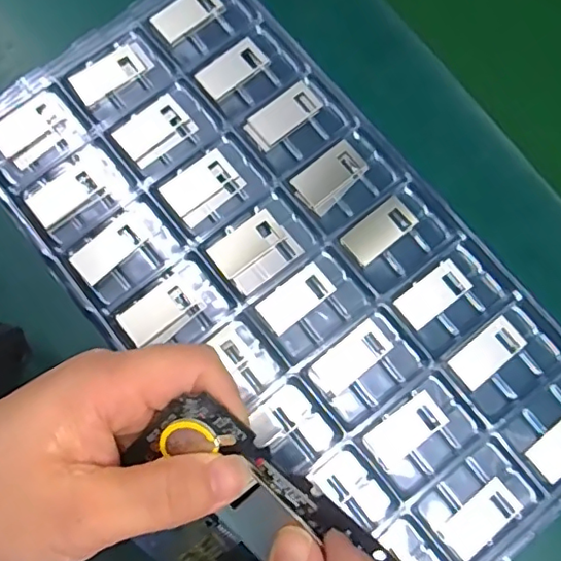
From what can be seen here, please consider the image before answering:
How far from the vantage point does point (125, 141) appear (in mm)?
362

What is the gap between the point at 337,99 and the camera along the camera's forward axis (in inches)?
14.57

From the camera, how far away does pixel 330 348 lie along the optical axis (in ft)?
1.09

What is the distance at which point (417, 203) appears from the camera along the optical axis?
14.04 inches

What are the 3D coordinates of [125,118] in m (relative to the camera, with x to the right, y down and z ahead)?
(-0.096, -0.099, 0.366)

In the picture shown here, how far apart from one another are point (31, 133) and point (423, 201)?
24.2cm

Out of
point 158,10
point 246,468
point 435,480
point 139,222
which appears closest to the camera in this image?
point 246,468

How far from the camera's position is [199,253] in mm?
342

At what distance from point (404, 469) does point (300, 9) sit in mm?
292

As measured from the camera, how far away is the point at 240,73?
1.234 ft

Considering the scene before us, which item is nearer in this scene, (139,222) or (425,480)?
(425,480)

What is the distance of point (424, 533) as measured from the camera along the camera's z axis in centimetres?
31.0

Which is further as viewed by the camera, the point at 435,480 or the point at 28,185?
the point at 28,185

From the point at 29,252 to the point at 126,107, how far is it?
10.8cm

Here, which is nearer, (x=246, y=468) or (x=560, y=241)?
(x=246, y=468)

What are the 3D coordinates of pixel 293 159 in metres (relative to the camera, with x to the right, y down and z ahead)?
(0.008, -0.073, 0.360)

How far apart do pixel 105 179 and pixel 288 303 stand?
134 mm

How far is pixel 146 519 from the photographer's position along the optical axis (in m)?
0.18

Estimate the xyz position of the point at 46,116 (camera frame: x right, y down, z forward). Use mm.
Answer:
(-144, -100, 367)

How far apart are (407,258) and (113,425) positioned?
218 millimetres

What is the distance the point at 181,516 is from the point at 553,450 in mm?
232

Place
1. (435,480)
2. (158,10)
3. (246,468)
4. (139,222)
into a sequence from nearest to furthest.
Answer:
1. (246,468)
2. (435,480)
3. (139,222)
4. (158,10)

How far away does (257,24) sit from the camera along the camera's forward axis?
0.38 metres
